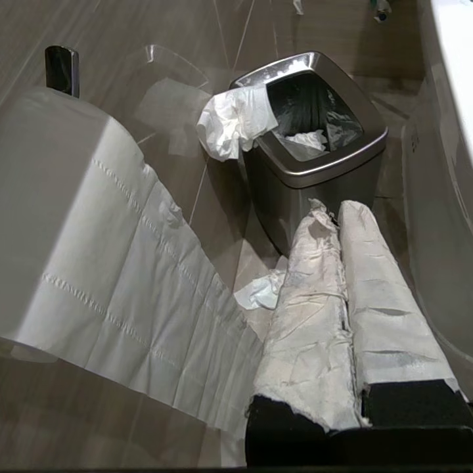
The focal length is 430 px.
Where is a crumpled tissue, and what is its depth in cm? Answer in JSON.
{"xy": [231, 121], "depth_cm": 59.8}
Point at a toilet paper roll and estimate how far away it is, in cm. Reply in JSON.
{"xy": [4, 216], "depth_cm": 16.4}
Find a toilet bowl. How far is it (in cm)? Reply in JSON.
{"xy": [464, 163], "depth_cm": 43.3}
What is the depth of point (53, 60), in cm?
19.6
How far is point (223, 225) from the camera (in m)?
0.724
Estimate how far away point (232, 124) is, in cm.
59.8
